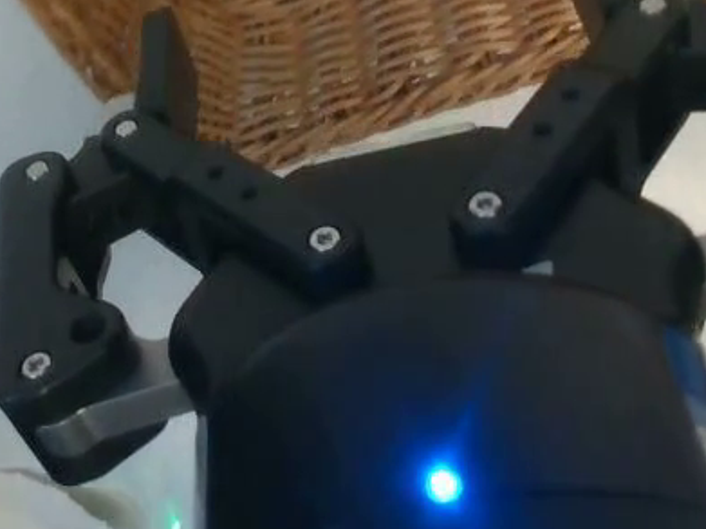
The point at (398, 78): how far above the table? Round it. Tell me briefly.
Relative to the table, the height of the point at (398, 78) is 5 cm.
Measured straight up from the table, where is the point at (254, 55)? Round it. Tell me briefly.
Measured up from the table, the point at (254, 55) is at 2 cm.
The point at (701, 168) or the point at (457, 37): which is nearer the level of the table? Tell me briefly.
The one that's lower is the point at (701, 168).
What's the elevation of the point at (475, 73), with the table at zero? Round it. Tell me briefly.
Relative to the table, the height of the point at (475, 73) is 5 cm.
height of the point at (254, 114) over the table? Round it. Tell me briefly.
The point at (254, 114) is 4 cm above the table.
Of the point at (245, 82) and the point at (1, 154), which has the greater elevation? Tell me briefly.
The one that's higher is the point at (245, 82).
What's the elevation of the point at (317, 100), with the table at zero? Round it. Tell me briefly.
The point at (317, 100) is 4 cm above the table.
